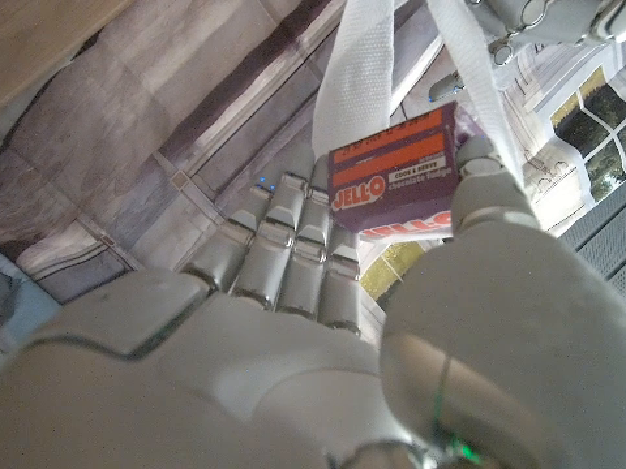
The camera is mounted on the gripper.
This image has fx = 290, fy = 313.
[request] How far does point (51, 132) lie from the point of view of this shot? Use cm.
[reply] 49.6 centimetres.
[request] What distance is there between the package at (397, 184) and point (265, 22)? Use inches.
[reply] 20.4 inches.
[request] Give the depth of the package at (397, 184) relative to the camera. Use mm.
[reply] 116 millimetres.
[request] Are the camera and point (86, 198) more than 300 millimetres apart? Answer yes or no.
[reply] Yes.
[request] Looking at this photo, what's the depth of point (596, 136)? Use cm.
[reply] 63.7 centimetres.
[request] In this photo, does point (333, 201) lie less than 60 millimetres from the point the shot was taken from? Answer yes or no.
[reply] No.
